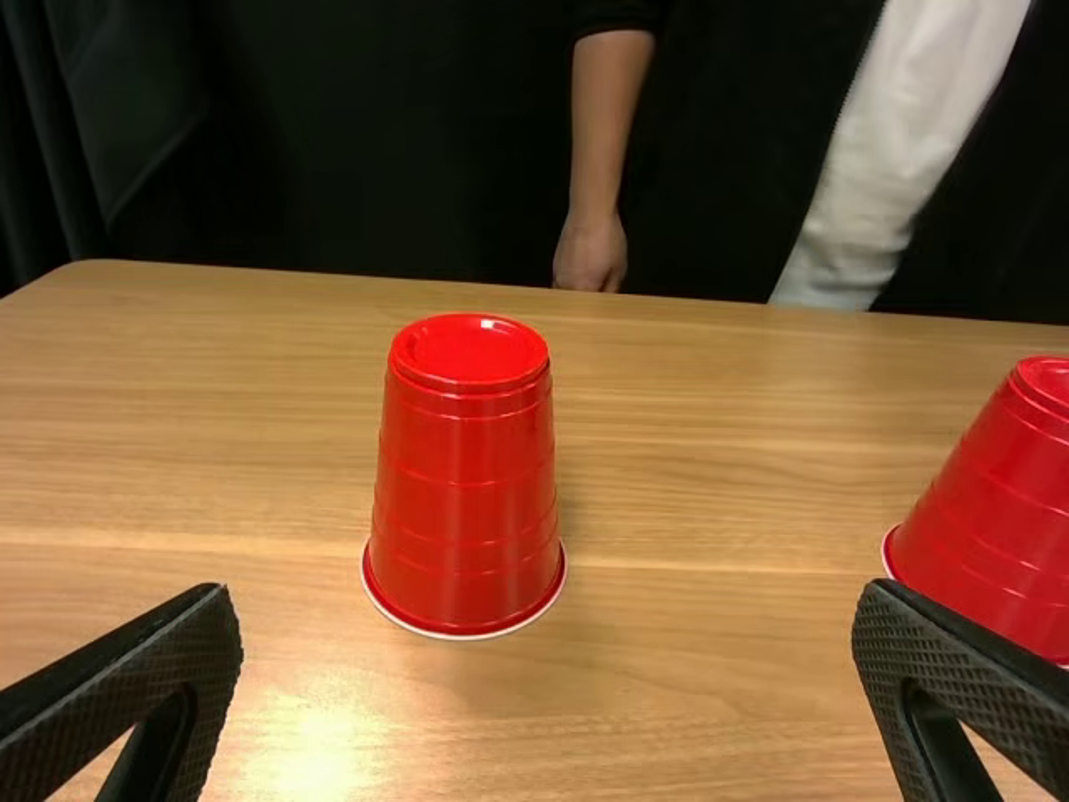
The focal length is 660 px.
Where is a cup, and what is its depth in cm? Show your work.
Position in the image: (461, 552)
Opposite edges: (464, 314), (464, 639)
Apparent span = 639 - 314 = 325 px
Physical span: about 13.6 cm
Distance from the camera = focal length * physical span / apparent span = 660 * 13.6 / 325 = 27.6 cm
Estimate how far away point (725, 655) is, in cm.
27.5
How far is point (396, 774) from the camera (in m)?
0.221
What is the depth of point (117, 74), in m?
0.586
